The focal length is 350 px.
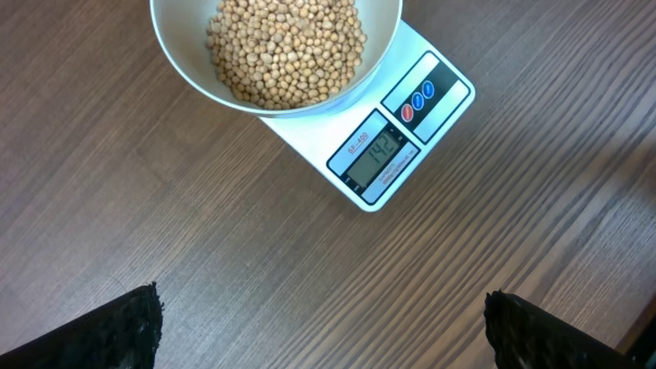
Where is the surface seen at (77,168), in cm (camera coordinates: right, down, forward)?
(-23.2, -1.5, 32.6)

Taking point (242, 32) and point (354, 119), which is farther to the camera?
point (354, 119)

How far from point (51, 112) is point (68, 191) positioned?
0.078 m

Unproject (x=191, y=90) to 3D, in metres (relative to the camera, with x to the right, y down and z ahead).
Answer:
(-0.128, -0.088, 0.332)

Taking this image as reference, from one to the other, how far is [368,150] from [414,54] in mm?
96

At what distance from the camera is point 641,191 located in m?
0.318

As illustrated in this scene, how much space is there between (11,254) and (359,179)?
12.62 inches

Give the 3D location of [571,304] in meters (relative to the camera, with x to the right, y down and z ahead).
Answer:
(0.219, 0.107, 0.309)

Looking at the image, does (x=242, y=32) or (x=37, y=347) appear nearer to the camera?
(x=37, y=347)

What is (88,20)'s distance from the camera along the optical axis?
1.117 feet

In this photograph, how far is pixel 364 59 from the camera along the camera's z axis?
0.278 meters

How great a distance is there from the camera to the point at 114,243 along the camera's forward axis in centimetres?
31.8

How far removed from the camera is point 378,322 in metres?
0.309

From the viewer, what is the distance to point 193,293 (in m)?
0.313

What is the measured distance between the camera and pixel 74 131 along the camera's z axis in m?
0.329

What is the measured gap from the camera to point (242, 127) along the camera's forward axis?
12.89 inches

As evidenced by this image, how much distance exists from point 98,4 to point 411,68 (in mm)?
309

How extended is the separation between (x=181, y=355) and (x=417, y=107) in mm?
301

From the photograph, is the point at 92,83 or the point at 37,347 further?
the point at 92,83

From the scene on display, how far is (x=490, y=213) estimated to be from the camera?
318mm

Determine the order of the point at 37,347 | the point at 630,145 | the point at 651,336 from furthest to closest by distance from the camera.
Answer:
the point at 630,145
the point at 651,336
the point at 37,347

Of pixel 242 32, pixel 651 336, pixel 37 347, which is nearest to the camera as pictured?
pixel 37 347

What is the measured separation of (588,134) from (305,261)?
289 millimetres
